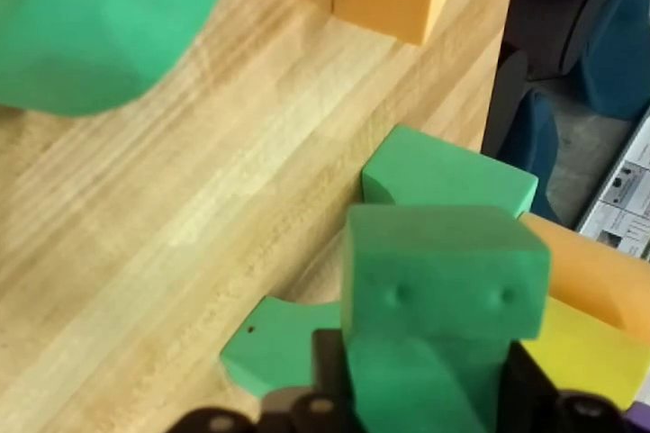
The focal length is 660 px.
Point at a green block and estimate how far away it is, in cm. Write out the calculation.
Position in the image: (422, 172)
Endpoints: (368, 162), (537, 180)
Apparent size = √((537 − 368)² + (180 − 162)²) = 170 px
Physical size ≈ 7.8 cm
Depth = focal length × physical size / apparent size = 660 × 7.8 / 170 = 30.3 cm
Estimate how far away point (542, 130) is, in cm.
323.9
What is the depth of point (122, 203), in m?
0.187
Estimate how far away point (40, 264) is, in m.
0.170
